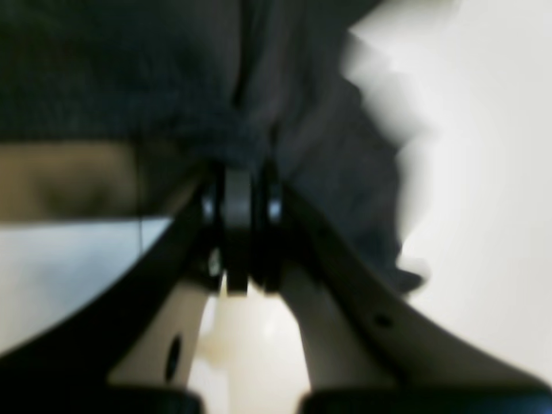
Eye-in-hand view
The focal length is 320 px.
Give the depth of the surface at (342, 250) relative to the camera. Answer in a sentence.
The camera depth at the surface at (342, 250) is 8cm.
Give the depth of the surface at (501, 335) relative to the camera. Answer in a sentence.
The camera depth at the surface at (501, 335) is 22cm.
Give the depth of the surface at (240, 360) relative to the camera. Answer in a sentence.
The camera depth at the surface at (240, 360) is 20cm.
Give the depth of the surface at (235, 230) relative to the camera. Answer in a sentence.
The camera depth at the surface at (235, 230) is 9cm.
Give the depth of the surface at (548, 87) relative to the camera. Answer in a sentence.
The camera depth at the surface at (548, 87) is 24cm.
